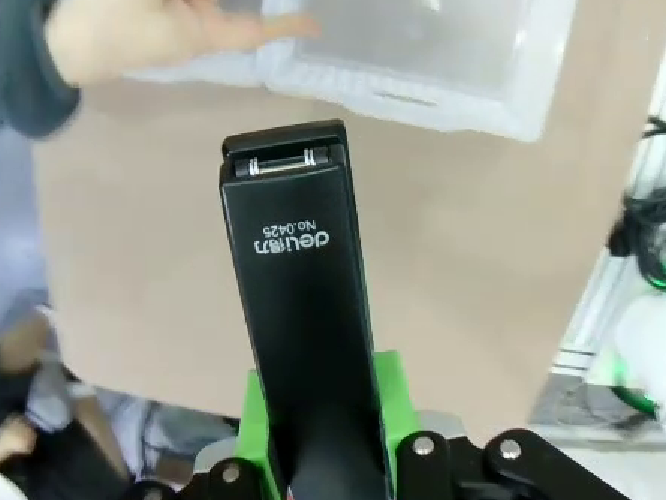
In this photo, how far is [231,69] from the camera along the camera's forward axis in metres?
0.394

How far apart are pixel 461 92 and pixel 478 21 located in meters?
0.063

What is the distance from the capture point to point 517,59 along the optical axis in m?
0.428

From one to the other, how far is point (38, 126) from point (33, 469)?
155.6cm

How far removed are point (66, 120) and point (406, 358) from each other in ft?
1.451

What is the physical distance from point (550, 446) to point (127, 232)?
0.515 metres

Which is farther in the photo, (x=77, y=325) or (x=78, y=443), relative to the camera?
(x=78, y=443)

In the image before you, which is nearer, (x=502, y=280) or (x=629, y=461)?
(x=502, y=280)

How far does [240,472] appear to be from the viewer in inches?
4.16

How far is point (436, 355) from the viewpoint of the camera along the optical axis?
59.3cm

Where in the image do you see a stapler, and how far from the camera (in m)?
[306,307], 0.117 m

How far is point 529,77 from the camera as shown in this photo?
1.341 ft

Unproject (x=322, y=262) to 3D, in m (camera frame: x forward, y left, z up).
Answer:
(0.114, 0.002, -0.003)

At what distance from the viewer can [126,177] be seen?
511 millimetres

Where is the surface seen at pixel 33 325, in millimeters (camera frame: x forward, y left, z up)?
(1492, 920, -237)

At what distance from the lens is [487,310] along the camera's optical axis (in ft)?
1.837

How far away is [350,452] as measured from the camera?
128mm
